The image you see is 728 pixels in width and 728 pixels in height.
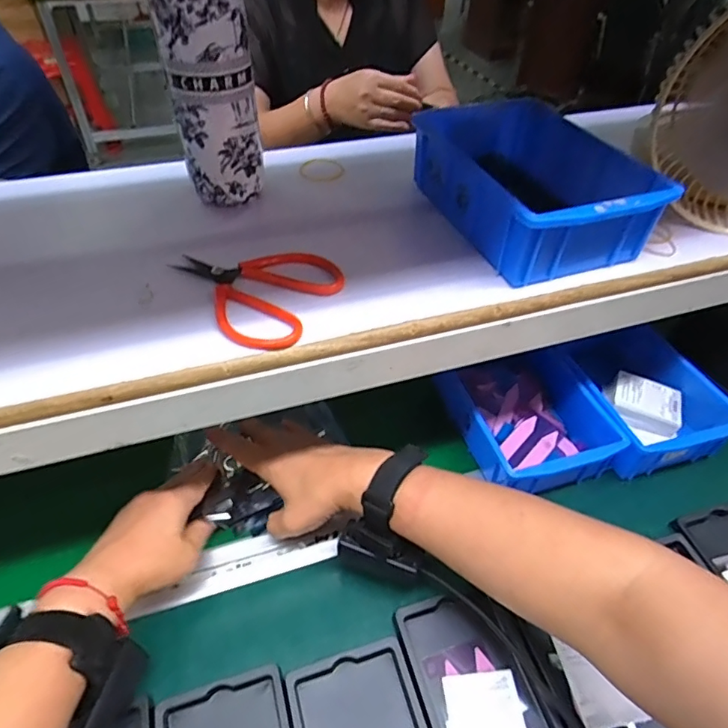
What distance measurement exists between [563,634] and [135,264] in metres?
0.465

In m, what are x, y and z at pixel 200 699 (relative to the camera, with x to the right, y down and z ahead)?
(-0.121, 0.249, 0.383)

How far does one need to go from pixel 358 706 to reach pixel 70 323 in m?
0.393

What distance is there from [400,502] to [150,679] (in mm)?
238

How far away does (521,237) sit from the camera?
14.23 inches

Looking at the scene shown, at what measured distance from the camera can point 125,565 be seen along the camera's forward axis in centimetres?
37.3

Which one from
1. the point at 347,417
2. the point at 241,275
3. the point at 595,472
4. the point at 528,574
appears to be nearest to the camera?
the point at 528,574

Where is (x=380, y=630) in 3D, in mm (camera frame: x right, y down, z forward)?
(14, 223, 435)

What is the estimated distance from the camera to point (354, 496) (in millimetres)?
419

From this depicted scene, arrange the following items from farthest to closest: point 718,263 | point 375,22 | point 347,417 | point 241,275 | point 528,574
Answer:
point 375,22, point 347,417, point 718,263, point 241,275, point 528,574

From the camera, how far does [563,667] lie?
413 millimetres

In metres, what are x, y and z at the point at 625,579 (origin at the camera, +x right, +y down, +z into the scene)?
(0.159, 0.131, 0.315)

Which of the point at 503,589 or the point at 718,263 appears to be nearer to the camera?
the point at 503,589

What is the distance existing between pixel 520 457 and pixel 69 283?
0.475m

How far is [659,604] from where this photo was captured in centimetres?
30.0

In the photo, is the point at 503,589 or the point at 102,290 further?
the point at 102,290

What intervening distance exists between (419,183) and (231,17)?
0.204 meters

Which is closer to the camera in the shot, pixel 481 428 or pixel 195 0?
pixel 195 0

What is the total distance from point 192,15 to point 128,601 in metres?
0.409

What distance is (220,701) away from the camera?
0.393m

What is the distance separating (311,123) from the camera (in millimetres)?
786

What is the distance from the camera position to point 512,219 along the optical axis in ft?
1.182

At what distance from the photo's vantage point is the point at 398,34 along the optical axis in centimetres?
92.3
